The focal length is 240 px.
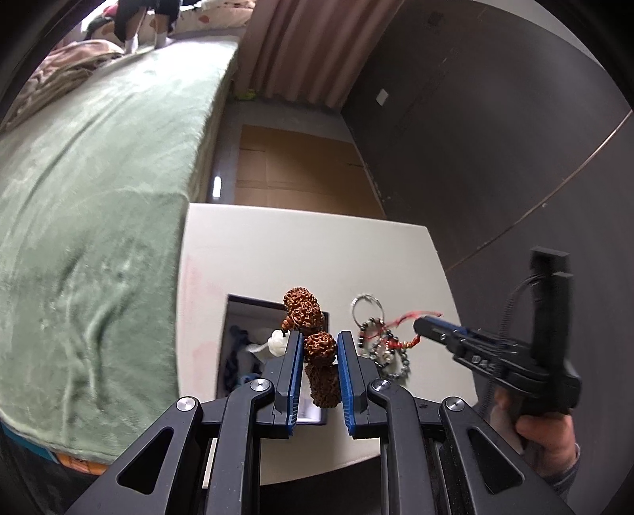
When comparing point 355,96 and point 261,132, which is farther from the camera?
point 355,96

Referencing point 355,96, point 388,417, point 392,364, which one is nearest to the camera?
point 388,417

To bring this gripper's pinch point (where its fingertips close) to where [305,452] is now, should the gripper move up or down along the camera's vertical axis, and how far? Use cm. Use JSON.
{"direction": "down", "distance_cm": 16.4}

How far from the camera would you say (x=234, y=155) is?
3.249 feet

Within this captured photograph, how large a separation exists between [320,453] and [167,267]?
28.9cm

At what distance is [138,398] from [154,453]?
0.22 metres

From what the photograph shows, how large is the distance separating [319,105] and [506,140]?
1323 mm

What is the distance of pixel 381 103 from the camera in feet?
3.59

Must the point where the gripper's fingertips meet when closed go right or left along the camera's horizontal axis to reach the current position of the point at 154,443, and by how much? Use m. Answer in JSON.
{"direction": "left", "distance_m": 0.048}

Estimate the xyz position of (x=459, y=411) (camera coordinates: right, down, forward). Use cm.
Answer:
(4.5, 4.4, 6.0)

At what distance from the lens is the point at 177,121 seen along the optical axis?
1.254 ft

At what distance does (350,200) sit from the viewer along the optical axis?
1098 mm

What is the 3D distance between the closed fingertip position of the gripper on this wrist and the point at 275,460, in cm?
18.9

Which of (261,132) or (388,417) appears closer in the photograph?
(388,417)

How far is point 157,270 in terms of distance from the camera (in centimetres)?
25.4

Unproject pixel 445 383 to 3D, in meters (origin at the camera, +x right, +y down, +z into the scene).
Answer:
(0.202, 0.173, 0.323)

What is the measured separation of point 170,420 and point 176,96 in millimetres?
702

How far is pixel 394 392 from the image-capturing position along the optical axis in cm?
7.6

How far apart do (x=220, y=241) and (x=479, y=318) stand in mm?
772

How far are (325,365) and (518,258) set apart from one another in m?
0.72

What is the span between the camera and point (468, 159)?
672 millimetres

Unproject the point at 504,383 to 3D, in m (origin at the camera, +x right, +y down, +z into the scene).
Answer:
(0.135, 0.079, 0.126)

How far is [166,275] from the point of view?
0.26 m

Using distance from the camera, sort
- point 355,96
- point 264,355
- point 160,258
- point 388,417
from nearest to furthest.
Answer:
point 388,417
point 264,355
point 160,258
point 355,96

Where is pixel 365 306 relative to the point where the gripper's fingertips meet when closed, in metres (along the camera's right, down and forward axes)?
(0.067, 0.009, 0.209)

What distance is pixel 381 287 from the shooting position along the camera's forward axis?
364mm

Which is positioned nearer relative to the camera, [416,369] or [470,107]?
[416,369]
